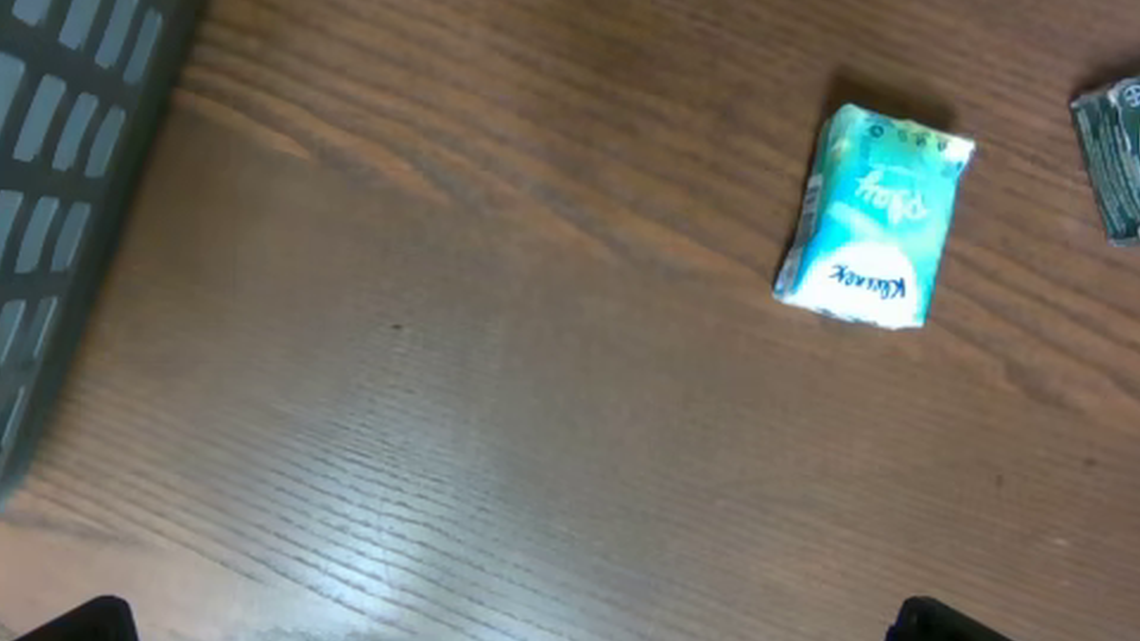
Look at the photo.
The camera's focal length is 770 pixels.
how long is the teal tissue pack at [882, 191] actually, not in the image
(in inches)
3.0in.
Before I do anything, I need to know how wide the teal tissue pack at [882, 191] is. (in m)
0.051m.
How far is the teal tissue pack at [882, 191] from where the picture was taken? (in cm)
28.2cm.
